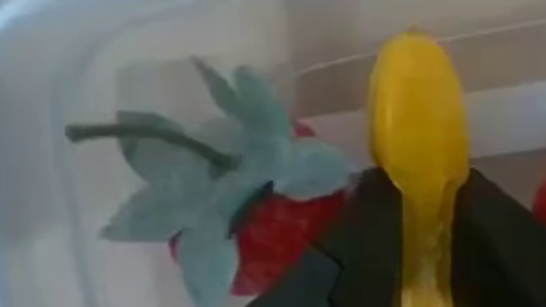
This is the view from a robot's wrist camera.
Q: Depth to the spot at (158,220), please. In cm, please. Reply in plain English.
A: From the viewpoint of this photo, the spot at (158,220) is 12.6 cm away.
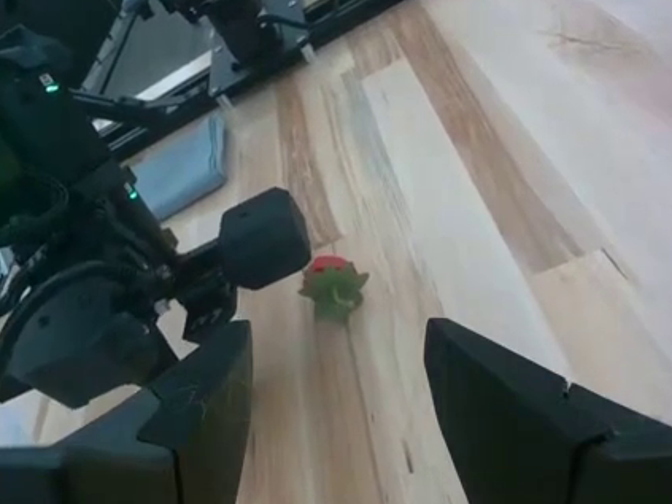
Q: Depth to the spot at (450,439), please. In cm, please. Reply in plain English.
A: From the viewpoint of this photo, the spot at (450,439) is 9.5 cm away.
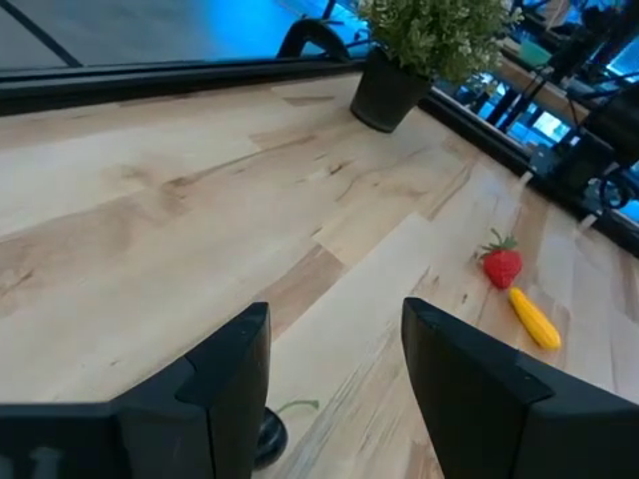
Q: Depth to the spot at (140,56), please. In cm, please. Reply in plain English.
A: From the viewpoint of this photo, the spot at (140,56) is 218.5 cm away.
